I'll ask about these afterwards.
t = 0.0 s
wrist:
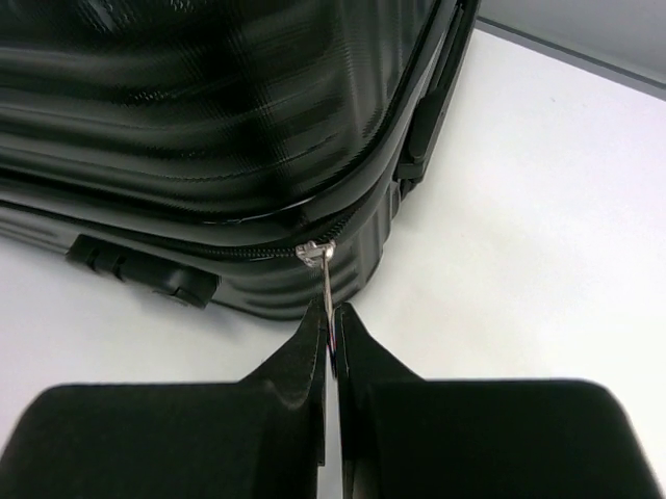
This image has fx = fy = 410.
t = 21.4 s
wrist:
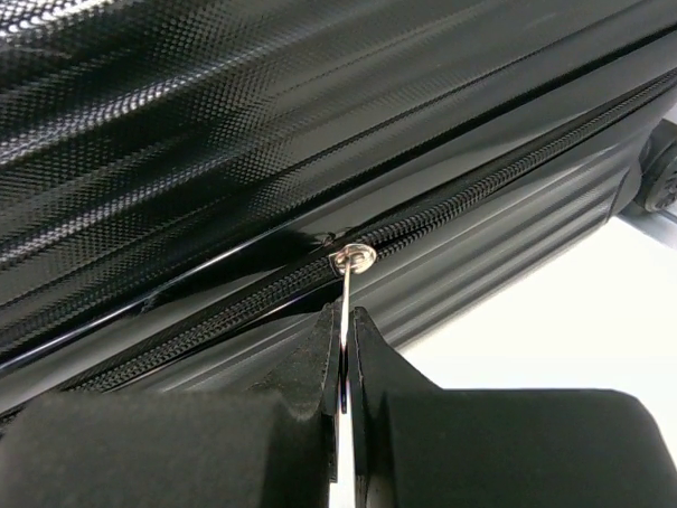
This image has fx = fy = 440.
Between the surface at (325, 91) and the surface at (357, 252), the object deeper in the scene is the surface at (357, 252).
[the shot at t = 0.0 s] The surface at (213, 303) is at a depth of 27 cm.
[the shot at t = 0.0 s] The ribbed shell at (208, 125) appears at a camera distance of 11 cm.
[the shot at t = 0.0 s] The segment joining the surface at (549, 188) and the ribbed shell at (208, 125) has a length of 24 cm.
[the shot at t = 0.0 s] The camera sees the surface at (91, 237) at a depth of 21 cm.
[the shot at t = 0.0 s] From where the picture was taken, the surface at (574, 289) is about 24 cm away.
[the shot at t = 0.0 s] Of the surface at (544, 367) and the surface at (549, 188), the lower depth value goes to the surface at (544, 367).
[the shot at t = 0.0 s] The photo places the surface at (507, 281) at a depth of 25 cm.
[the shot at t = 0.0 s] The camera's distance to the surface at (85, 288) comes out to 29 cm.
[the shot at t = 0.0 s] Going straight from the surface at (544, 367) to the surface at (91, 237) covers 25 cm.
